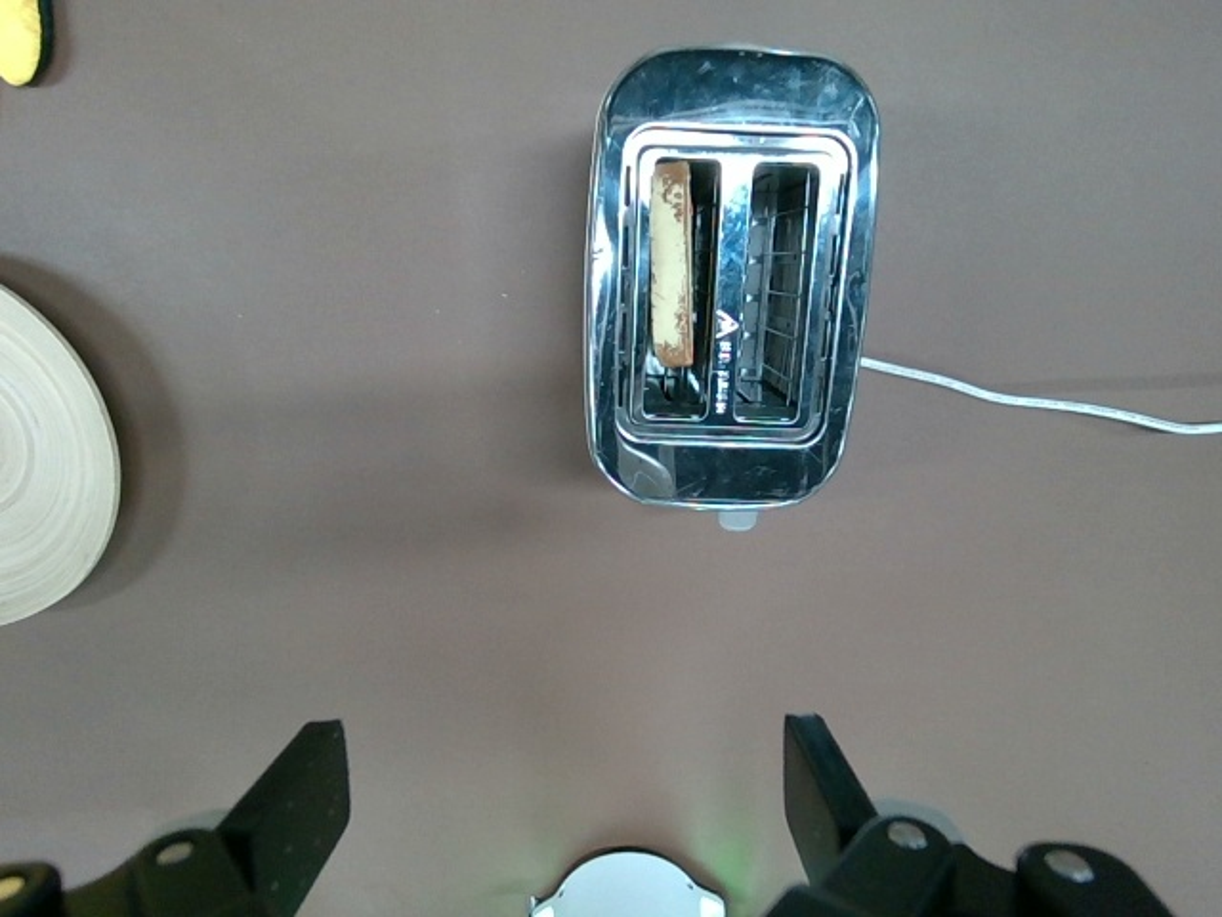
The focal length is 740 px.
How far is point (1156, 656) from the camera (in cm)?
65.9
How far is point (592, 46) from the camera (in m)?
0.536
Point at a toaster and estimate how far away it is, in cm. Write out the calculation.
Position in the image: (736, 153)
Endpoints: (715, 508), (740, 48)
Apparent span = sqrt((740 - 715)**2 + (508 - 48)**2) = 461 px
Physical span ~ 24.5 cm
Depth = focal length * physical span / apparent span = 740 * 24.5 / 461 = 39.3 cm
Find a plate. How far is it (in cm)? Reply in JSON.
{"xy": [58, 434], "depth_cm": 56.5}
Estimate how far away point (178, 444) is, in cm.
60.8
